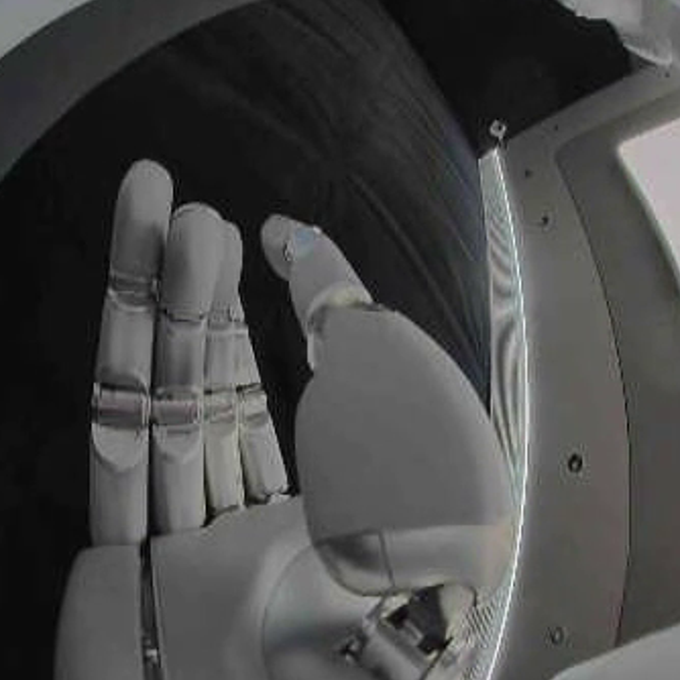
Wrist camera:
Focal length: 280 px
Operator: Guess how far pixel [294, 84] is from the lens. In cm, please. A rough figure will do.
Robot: around 72 cm
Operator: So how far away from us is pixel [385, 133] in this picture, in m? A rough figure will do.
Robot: around 1.05 m
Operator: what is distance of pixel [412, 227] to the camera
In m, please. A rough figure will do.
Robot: around 1.02 m
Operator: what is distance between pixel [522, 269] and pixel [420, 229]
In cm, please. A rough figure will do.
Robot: around 128 cm
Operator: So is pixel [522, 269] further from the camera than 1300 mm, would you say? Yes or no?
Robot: yes
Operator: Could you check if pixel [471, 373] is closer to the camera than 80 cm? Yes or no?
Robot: no
